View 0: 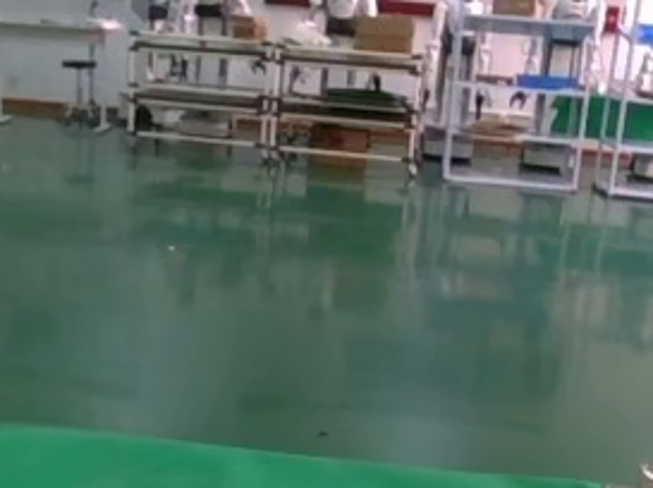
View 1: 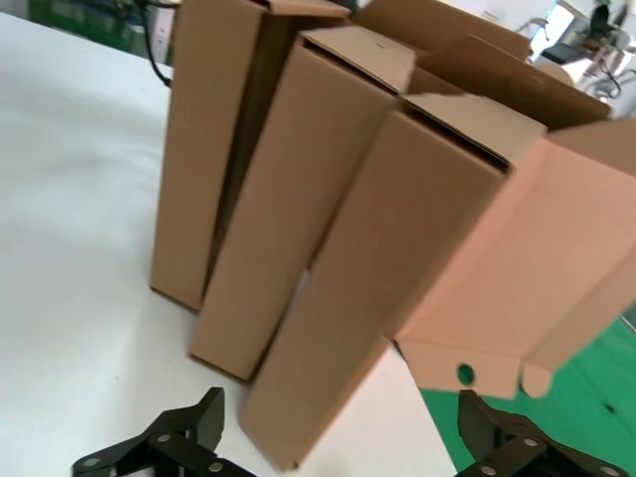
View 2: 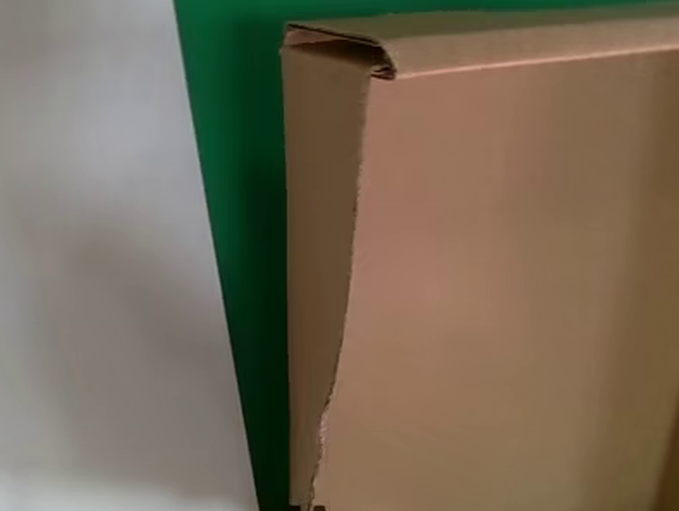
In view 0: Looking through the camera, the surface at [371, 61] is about 19 feet away.
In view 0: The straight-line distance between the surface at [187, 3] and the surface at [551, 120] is 8 feet.
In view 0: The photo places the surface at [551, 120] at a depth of 20 feet.
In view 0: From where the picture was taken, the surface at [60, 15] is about 21 feet away.
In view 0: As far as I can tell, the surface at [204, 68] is 21 feet from the camera.
